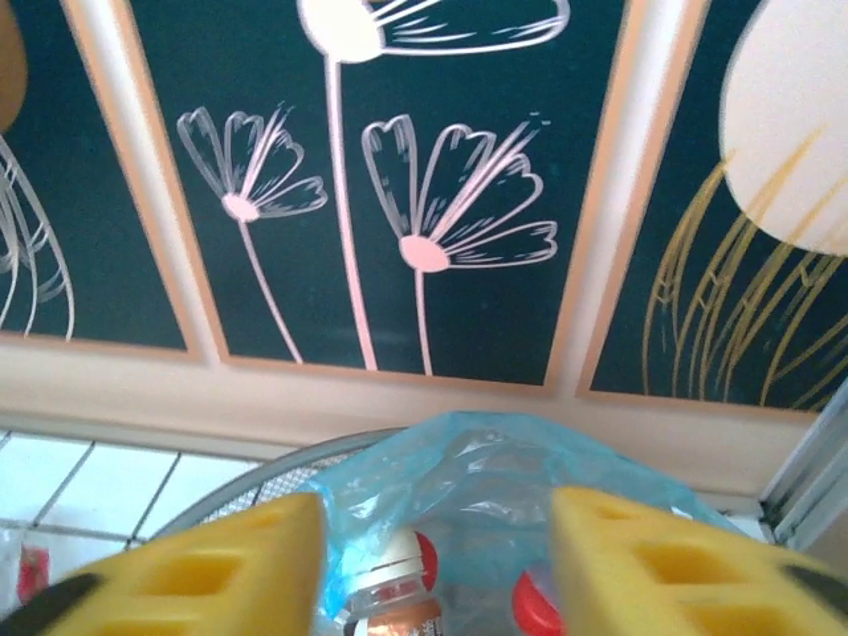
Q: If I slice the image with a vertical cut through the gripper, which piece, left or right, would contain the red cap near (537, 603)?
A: Right.
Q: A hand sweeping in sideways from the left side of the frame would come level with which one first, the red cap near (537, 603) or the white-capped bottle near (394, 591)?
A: The white-capped bottle.
